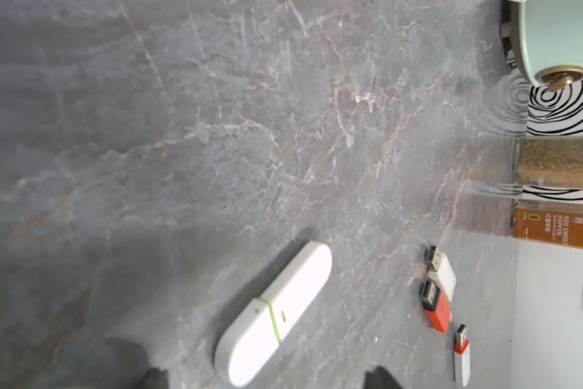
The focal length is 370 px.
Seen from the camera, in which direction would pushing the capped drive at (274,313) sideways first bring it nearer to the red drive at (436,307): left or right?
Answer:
Right.
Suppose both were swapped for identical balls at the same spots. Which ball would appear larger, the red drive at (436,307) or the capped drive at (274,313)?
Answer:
The capped drive.
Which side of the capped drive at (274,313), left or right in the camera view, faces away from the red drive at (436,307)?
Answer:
Left.
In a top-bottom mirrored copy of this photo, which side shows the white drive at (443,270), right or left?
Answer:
Right.
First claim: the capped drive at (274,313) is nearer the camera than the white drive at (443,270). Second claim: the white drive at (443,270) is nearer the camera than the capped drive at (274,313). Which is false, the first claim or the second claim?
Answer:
The second claim.
